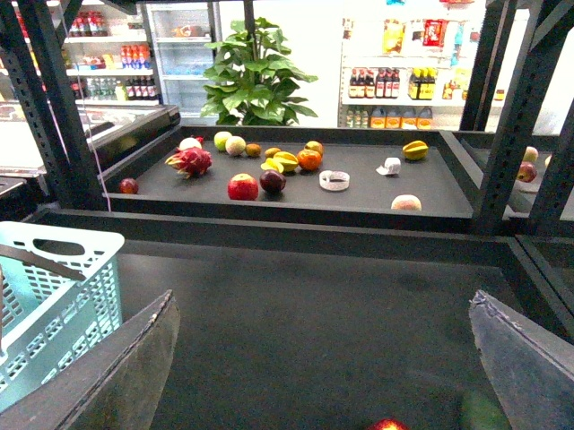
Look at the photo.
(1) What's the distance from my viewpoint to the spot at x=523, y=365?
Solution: 3.1 inches
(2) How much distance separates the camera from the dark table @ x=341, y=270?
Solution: 31.6 inches
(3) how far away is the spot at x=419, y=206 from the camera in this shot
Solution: 38.3 inches
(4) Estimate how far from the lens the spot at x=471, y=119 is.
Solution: 69.8 inches
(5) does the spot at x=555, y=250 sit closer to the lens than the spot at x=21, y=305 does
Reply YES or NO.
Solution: NO
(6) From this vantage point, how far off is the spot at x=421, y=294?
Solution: 28.8 inches
